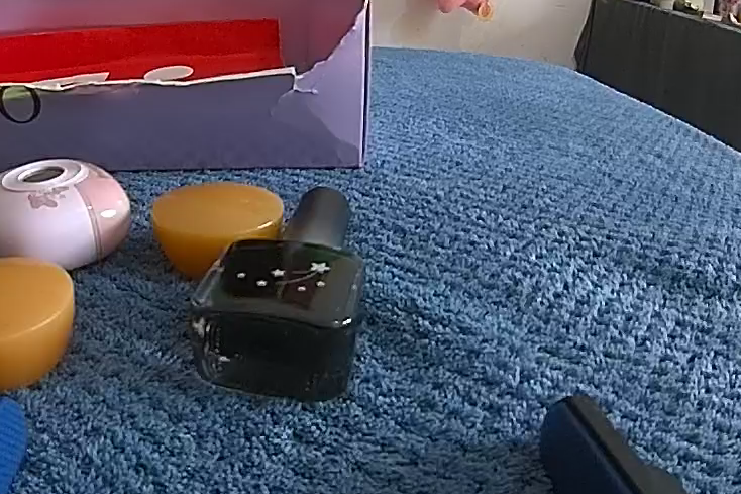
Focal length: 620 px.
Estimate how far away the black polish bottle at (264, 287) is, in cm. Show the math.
Physical size: about 3.3 cm
Opposite edges: (203, 279), (360, 300)
Apparent size = sqrt((360 - 203)^2 + (300 - 279)^2) = 158 px
Depth = focal length * physical size / apparent size = 620 * 3.3 / 158 = 12.9 cm
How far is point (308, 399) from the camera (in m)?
0.124
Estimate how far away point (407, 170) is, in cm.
24.5
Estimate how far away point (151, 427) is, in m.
0.115
